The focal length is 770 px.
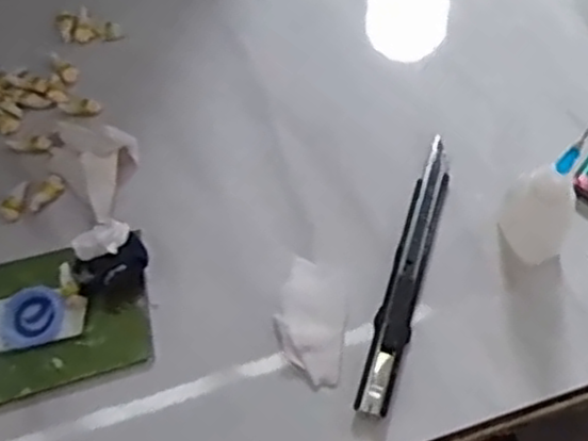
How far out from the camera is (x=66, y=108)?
41.0cm

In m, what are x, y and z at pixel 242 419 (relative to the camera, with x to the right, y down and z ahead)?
(-0.023, 0.089, 0.351)

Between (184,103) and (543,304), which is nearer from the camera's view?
(543,304)

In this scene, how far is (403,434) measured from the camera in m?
0.339

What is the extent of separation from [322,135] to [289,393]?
13.1 centimetres

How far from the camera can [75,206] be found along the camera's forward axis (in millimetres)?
390

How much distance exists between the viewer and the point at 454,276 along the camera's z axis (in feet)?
1.185

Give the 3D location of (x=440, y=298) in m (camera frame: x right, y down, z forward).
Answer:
(0.069, 0.037, 0.358)

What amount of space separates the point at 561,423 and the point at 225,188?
34.1 centimetres

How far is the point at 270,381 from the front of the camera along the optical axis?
1.161 ft

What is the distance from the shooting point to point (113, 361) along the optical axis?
35.9cm

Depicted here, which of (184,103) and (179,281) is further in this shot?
(184,103)

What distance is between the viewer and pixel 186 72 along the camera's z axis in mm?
422

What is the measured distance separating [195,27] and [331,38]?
0.078m

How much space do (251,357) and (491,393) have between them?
0.361ft

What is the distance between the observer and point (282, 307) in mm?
361

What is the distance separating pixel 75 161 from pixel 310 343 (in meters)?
0.150

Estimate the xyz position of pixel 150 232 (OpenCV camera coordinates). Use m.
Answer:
(-0.070, 0.006, 0.388)

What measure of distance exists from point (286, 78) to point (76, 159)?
114 mm

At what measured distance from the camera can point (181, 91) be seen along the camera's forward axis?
0.419 meters

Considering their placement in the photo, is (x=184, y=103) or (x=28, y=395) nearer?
(x=28, y=395)
